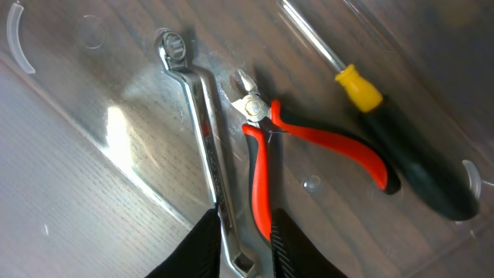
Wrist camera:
Input: How far must I push the gripper forward so the fingertips line up with the wrench seen at 202,132 in centimeters? Format: JSON
Output: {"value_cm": 6.3}
Input: Distance the end effector must still advance to draw even with the screwdriver seen at 401,167 in centimeters? Format: JSON
Output: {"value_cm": 4.2}
Input: Need the vertical delta between the gripper's pointing axis and the wrench seen at 202,132 in end-effector coordinates. In centimeters, please. Format: JSON Use signs: + is up.
Output: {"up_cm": 1.3}
Input: Does the extended centerline of the gripper come within 4 centimetres of the screwdriver seen at 401,167? Format: JSON
Output: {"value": false}
Input: lateral offset of the wrench seen at 202,132 from the end effector's fingertips. In centimeters, please. Format: JSON Use signs: + is right.
Output: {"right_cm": -2.5}
